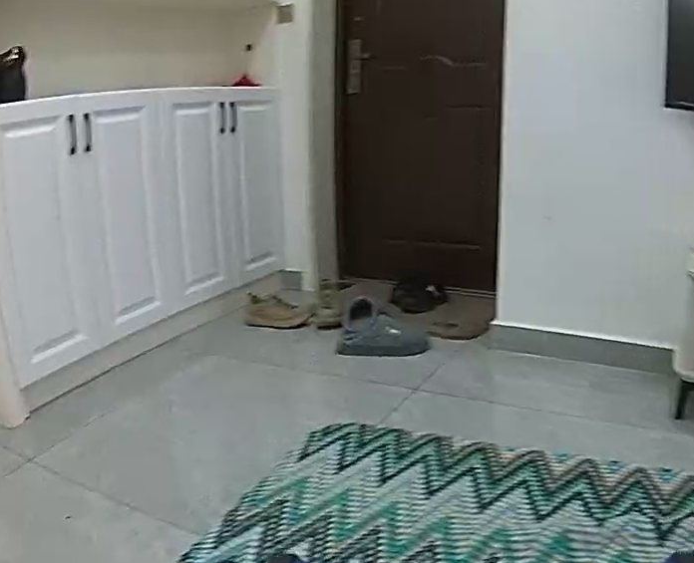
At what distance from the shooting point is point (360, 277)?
115.03 inches

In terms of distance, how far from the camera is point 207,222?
94.57 inches

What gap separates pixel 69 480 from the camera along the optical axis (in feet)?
4.532

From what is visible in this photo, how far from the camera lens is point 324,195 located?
2797mm

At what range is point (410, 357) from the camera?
1.955 metres

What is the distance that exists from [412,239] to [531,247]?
36.35 inches

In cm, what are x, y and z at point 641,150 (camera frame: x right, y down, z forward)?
(81.5, -40.5, 158.9)

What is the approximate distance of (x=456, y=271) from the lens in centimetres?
264.5

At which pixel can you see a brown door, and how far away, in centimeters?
[418,75], 255.5 centimeters

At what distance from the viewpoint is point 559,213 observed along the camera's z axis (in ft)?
5.823

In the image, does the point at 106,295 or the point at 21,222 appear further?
the point at 106,295

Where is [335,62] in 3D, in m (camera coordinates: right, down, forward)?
(-0.090, -1.013, 2.715)

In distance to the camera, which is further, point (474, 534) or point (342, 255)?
point (342, 255)

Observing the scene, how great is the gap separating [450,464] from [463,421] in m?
1.092

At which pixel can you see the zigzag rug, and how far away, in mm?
(591,544), 343 mm

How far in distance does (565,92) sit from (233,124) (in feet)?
4.404

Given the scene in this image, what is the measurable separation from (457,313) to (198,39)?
5.119ft

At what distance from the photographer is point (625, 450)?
129.2 centimetres

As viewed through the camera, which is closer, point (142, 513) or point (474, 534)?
point (474, 534)
